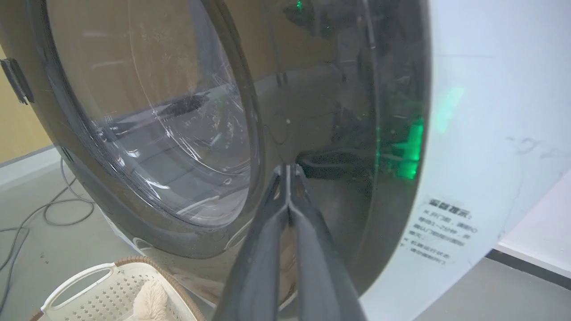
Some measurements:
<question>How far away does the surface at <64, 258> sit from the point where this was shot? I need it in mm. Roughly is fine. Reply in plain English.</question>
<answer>About 533 mm from the camera.</answer>
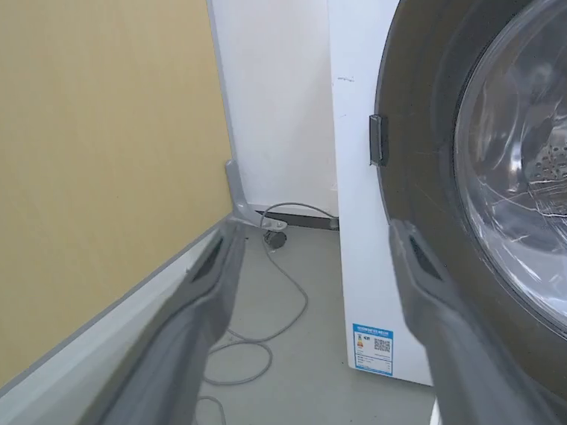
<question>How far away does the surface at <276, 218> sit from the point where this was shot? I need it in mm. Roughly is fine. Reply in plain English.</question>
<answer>About 1289 mm from the camera.</answer>
